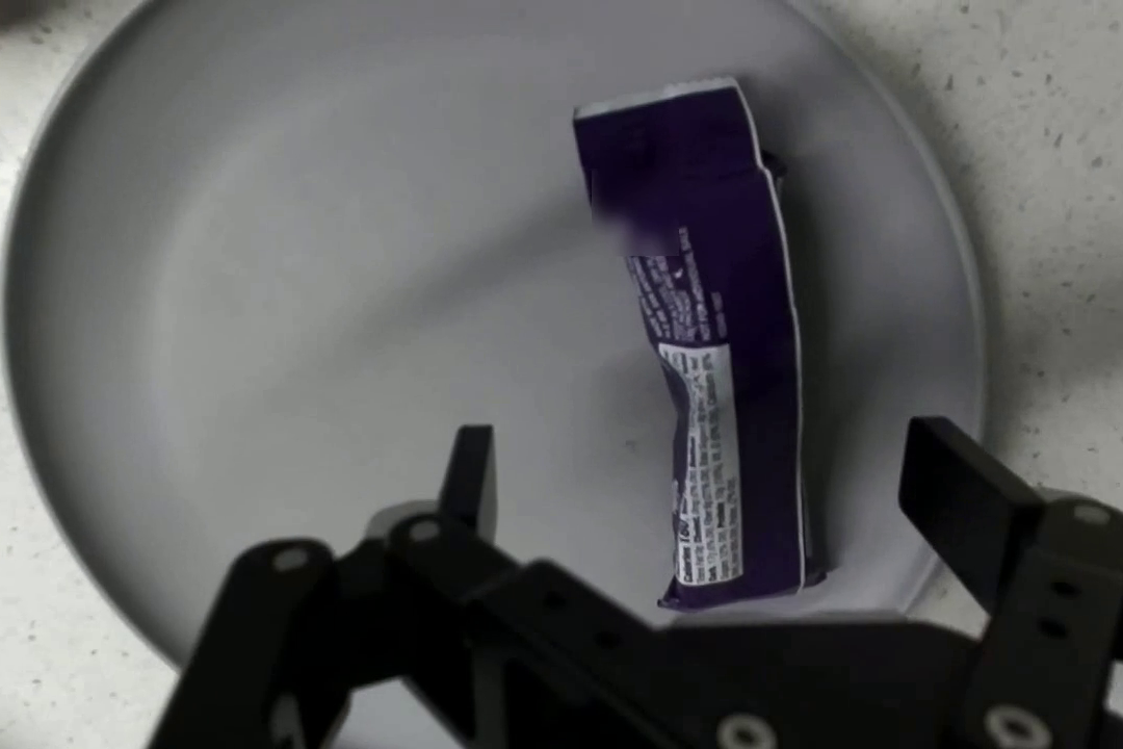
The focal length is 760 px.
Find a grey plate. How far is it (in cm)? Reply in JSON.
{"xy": [316, 282], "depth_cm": 21.0}
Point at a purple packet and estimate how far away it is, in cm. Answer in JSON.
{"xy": [681, 180], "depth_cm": 16.7}
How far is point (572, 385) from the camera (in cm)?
21.5
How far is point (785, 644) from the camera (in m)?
0.090
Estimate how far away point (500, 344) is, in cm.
21.3
